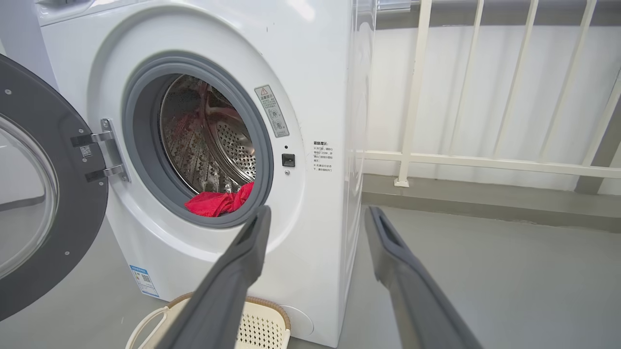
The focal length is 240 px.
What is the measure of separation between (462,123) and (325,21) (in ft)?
3.222

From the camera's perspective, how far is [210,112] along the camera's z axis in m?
0.741

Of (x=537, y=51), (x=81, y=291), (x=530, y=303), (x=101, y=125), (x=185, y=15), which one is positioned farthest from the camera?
(x=537, y=51)

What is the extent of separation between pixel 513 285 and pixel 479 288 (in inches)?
4.01

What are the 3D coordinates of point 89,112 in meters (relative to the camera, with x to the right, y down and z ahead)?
(-0.438, -0.122, 0.456)

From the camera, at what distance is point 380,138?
3.754 ft

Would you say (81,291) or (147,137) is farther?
(81,291)

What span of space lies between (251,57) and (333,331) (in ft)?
1.769

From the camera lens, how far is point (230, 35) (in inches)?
13.08

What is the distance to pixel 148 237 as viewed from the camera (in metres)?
0.545

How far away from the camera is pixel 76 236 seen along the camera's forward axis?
1.431ft

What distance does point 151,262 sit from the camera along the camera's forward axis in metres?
0.583

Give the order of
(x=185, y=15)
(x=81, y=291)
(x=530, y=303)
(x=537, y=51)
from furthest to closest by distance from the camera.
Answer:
(x=537, y=51), (x=81, y=291), (x=530, y=303), (x=185, y=15)

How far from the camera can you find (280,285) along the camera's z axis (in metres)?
0.479

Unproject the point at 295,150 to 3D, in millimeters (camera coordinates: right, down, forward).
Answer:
(-21, -37, 378)

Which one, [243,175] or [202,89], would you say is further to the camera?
[243,175]

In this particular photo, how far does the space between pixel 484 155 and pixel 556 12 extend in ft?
1.874

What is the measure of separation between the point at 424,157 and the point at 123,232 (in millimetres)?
1112

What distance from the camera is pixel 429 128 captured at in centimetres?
107.3

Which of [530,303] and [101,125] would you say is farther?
[530,303]

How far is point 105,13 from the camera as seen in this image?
36.4 centimetres

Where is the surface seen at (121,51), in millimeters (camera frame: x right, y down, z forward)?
(-323, -212, 395)

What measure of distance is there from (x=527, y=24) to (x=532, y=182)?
670mm
